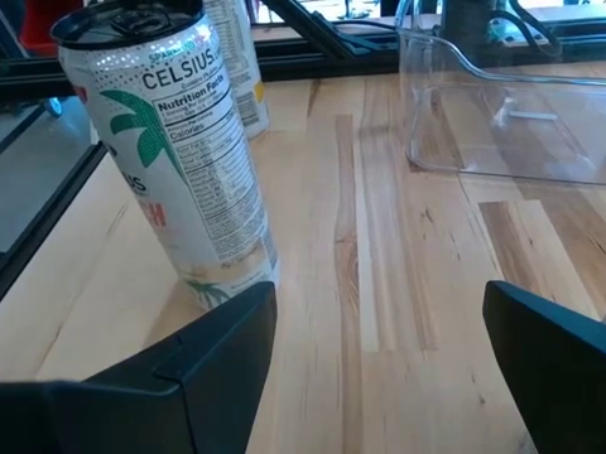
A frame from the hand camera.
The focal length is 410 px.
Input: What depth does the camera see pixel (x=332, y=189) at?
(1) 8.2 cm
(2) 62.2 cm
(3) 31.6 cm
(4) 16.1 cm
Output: (3)
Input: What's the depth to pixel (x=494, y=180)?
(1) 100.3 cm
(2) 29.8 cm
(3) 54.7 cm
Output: (2)
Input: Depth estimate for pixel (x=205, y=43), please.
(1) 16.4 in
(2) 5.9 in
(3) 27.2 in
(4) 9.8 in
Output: (2)
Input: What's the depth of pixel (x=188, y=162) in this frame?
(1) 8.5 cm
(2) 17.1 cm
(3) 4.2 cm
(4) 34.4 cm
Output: (2)
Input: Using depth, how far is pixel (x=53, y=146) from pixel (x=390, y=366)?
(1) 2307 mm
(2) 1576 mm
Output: (1)
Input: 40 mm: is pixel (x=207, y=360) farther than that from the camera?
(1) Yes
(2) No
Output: (1)
